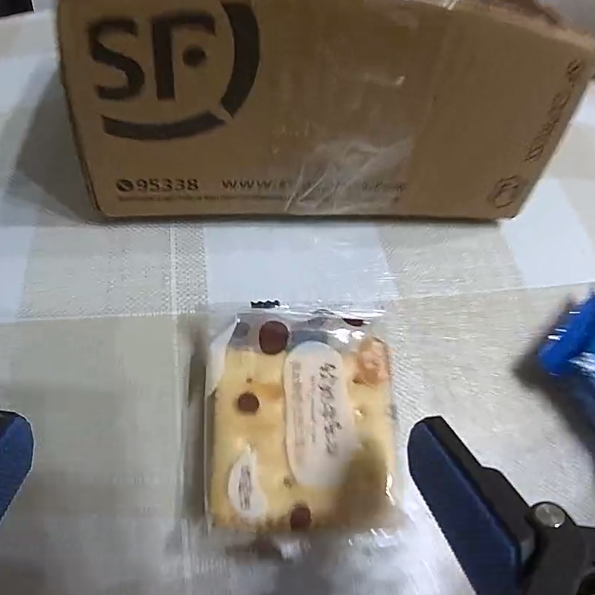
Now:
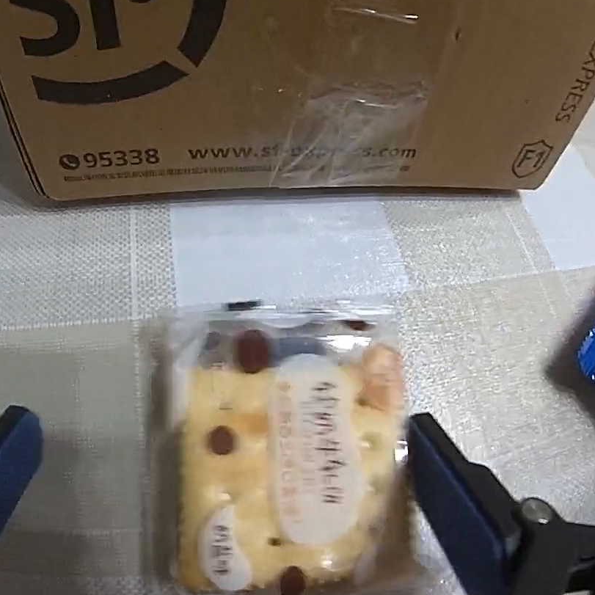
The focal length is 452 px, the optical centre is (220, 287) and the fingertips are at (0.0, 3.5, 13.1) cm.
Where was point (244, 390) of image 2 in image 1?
[265, 367]
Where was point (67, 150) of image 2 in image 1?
[124, 176]
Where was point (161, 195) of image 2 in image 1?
[197, 216]
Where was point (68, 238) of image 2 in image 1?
[119, 248]
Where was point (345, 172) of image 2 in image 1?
[347, 202]
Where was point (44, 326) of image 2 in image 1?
[98, 316]
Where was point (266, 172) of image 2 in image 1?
[282, 200]
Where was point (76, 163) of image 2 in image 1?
[130, 187]
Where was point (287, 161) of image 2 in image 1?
[299, 192]
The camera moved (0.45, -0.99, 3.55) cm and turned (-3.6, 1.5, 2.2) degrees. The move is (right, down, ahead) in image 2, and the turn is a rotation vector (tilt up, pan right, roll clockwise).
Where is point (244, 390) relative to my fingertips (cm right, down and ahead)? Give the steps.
In image 1: (265, 367)
Lens distortion: small
Corrected for the turn = (265, 367) rotated by (3.6, -1.5, -2.2) degrees = (255, 336)
Parallax in y = 336 - 390 = -54 px
Pixels from centre = 336 - 287 = 49 px
Depth = (focal length * move down - pixels from centre * move ahead) / parallax = (452 * (-0.99) - 49 * 3.55) / (-54) = (-447.48 - 173.95) / (-54) = -621.43 / (-54) = 11.5 cm
Right of the camera = (x - centre x) * depth / focal length = (244 - 220) * 11.5 / 452 = 0.6 cm
Down from the camera = (y - centre y) * depth / focal length = (390 - 287) * 11.5 / 452 = 2.6 cm
Offset = (right, down, depth) - fingertips = (0.6, 2.6, 11.5) - (0.0, 3.5, 13.1) = (0.6, -0.9, -1.6) cm
Is that point where the fingertips would close? maybe
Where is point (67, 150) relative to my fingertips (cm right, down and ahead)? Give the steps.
In image 1: (124, 176)
Lens distortion: too large to triangulate
Depth by eye: about 13.7 cm
Right of the camera: about -5.0 cm
Down from the camera: about -4.5 cm
Offset = (right, down, depth) - fingertips = (-5.0, -4.5, 13.7) - (0.0, 3.5, 13.1) = (-5.0, -8.0, 0.6) cm
Is that point where the fingertips would close? no
